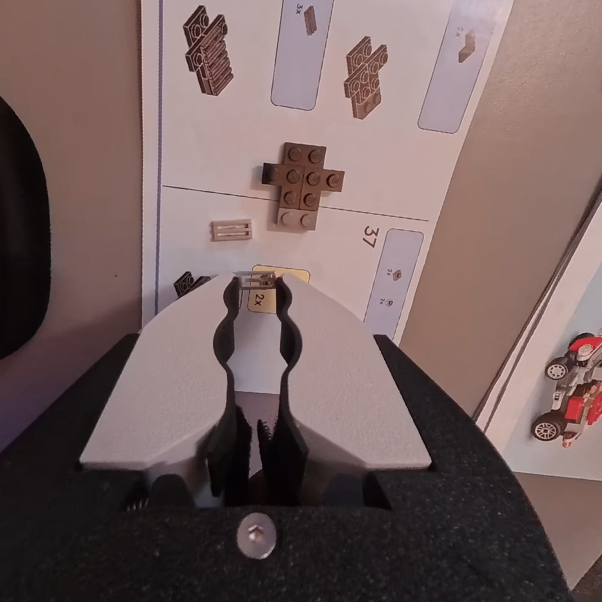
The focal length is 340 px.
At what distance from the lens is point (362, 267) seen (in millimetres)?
160

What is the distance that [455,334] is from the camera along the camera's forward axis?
0.182m

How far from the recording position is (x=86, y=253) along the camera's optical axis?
0.449 ft

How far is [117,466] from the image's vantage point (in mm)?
59

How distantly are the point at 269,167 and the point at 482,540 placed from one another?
0.402 ft

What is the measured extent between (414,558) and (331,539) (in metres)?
0.012

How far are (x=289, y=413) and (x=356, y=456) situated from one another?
0.016 m

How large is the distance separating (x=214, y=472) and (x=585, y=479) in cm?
26.5

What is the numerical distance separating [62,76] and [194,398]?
12.6cm

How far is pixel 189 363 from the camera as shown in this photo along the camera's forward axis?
0.271ft

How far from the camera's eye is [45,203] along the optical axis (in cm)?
12.5

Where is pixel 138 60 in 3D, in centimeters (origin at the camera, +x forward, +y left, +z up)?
(11.7, 5.9, 8.6)

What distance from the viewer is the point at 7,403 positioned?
15.6 centimetres

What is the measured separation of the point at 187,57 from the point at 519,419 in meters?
0.239

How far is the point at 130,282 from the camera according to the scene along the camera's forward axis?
5.70 inches

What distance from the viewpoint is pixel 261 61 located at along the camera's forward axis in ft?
0.404

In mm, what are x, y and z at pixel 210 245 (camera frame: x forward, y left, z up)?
(144, 40, 24)

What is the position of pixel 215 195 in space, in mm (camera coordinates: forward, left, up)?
(137, 36, 43)
